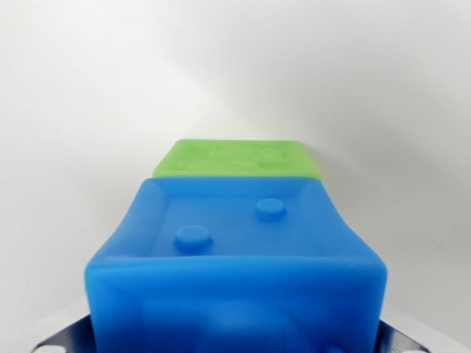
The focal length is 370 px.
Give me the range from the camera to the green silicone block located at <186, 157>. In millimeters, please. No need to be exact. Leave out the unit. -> 129
